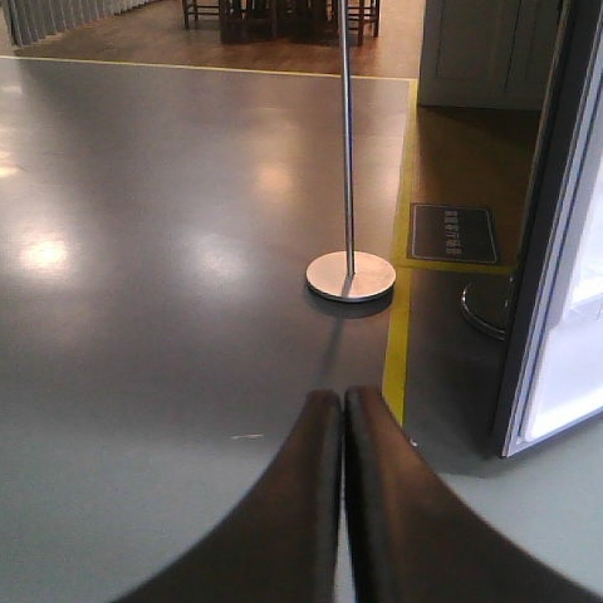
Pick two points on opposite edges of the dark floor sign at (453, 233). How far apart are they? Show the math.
Actual size: about 27.6 cm
Edges: (412, 231), (492, 236)
Size in pixels = sqrt((492 - 412)^2 + (236 - 231)^2) = 80 px
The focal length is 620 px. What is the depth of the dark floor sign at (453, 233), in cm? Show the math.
Distance = focal length * actual size / size in pixels = 620 * 27.6 / 80 = 213.9 cm
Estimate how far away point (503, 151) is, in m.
2.881
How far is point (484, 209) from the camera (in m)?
2.336
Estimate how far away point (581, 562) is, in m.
1.088
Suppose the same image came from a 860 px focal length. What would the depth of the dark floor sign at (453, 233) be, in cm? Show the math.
Distance = focal length * actual size / size in pixels = 860 * 27.6 / 80 = 296.7 cm
